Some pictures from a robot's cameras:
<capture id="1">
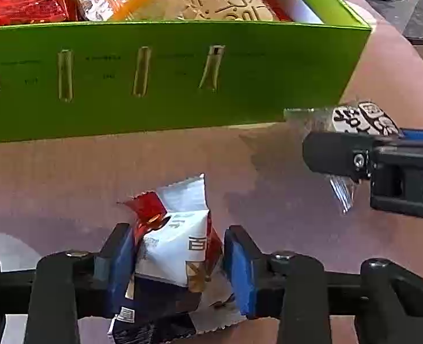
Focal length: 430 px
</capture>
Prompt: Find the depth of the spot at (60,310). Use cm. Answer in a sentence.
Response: Its depth is about 7.7 centimeters.

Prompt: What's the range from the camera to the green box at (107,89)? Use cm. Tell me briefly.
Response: Somewhere near 20.5 centimeters.

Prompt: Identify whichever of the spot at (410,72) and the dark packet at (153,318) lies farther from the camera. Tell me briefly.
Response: the spot at (410,72)

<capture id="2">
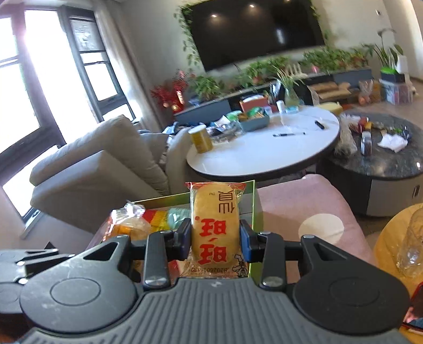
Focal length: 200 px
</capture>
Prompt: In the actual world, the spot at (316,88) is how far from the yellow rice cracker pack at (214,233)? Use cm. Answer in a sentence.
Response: That's roughly 225.9 centimeters.

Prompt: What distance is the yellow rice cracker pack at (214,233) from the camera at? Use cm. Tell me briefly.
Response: Maybe 11.8 centimeters.

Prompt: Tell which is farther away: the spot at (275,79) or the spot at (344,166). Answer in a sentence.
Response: It would be the spot at (275,79).

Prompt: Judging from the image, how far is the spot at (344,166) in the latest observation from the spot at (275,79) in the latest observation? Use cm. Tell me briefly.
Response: About 177.7 centimeters, straight-line.

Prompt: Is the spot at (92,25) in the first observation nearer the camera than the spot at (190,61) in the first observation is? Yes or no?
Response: Yes.

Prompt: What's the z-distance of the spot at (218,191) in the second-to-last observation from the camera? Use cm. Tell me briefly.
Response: 21.4 centimeters from the camera.

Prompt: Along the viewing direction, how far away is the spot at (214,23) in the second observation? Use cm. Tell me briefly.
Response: Estimated at 182.9 centimeters.

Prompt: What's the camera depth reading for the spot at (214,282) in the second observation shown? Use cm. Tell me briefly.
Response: Roughly 5.5 centimeters from the viewpoint.

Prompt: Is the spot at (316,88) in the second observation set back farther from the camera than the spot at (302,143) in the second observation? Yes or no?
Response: Yes.

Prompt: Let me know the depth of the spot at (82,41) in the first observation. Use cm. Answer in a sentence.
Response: The camera is 18.0 centimeters from the spot at (82,41) in the first observation.

